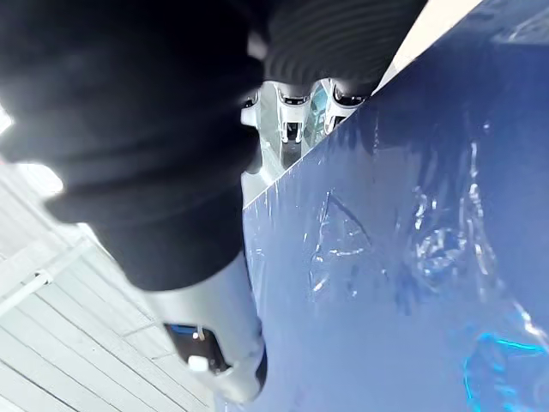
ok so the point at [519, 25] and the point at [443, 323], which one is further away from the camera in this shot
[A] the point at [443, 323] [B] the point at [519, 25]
[A]

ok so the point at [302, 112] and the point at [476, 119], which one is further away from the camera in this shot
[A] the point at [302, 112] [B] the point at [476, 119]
[A]

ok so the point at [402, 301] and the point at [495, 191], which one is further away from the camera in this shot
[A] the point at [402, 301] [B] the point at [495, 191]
[A]

